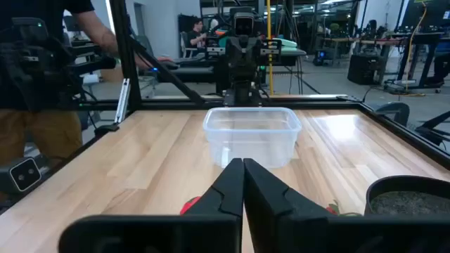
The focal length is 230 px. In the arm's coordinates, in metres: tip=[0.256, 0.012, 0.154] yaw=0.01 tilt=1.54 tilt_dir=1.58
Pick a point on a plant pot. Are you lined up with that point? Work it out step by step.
Plant pot: pixel (415, 195)
Where the gripper would land if lowered vertically: below the image
Gap right in the image ≈ 0.171 m
Gap up in the image ≈ 0.082 m
Image right, in the arm's axes = (cos(yaw), sin(yaw)) = (cos(0.01), sin(0.01)) = (1.000, 0.010)
Image up, in the arm's axes = (-sin(yaw), cos(yaw)) = (-0.010, 1.000)
Move = gap right · image right + gap up · image up = 0.171 · (1.000, 0.010) + 0.082 · (-0.010, 1.000) = (0.170, 0.084) m
Target = tip + move = (0.256, 0.012) + (0.170, 0.084) = (0.426, 0.096) m
Distance to move = √(0.170² + 0.084²) = 0.190 m
Lined up (within 0.02 m)? 0.190 ≥ 0.02, so no
